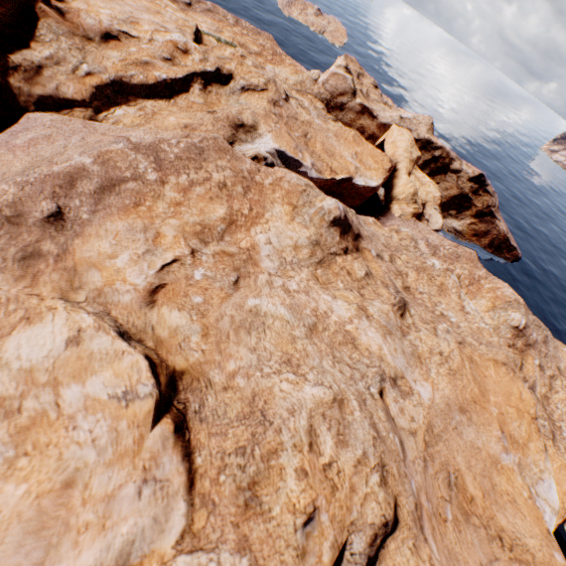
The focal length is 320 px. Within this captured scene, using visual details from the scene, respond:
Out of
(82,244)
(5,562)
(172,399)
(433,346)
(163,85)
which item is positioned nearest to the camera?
(5,562)

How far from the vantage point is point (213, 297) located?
18648 mm

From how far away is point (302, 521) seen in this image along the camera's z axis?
12462 mm

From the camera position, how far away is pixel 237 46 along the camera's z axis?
1952 inches

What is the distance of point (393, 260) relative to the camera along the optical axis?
101 feet

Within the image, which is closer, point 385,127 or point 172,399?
point 172,399

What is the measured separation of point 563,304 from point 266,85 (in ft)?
232

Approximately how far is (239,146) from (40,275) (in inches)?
766

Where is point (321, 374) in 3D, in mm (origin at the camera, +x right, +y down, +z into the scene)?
(1965, 4713, 16712)

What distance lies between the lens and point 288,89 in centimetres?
4639

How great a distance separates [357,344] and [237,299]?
805cm

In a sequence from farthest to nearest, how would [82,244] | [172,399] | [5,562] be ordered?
[82,244] > [172,399] > [5,562]

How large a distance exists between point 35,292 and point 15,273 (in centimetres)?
117

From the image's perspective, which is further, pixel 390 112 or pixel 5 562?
pixel 390 112

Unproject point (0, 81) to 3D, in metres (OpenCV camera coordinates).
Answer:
(-19.55, -13.94, 21.03)

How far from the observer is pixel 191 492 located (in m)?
12.4

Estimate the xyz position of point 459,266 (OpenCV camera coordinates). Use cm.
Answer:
(2177, -213, 3969)

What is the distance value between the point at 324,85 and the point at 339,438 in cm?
5611

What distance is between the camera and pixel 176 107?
3017 centimetres

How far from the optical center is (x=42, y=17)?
83.0 ft

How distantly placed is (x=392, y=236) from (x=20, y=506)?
33706 mm

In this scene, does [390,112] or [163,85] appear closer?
[163,85]

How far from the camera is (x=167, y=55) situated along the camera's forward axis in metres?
31.3
